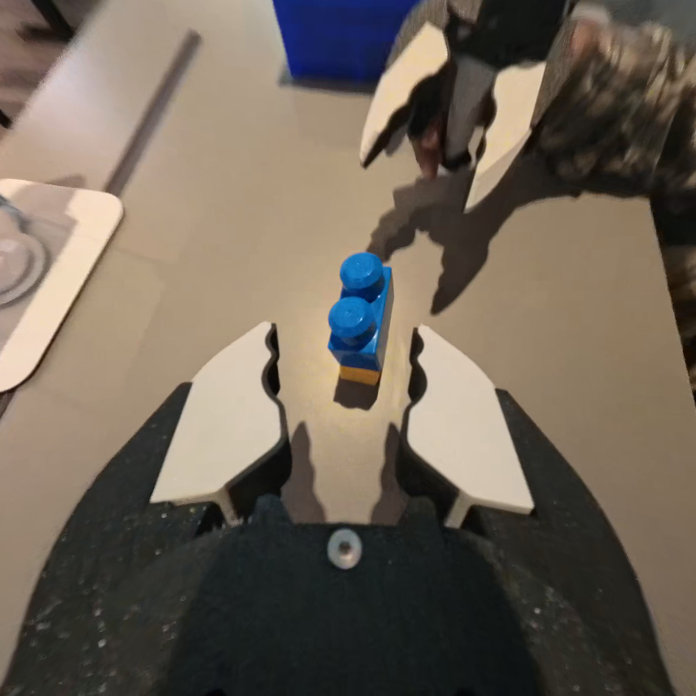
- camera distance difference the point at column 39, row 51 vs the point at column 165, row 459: 61.6 inches
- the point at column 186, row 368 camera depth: 10.3 inches
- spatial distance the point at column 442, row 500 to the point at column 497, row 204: 13.7 inches
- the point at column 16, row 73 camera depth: 61.9 inches
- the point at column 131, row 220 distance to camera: 12.5 inches
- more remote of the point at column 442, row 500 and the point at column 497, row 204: The point at column 497, row 204
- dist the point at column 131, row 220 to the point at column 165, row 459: 14.0 inches
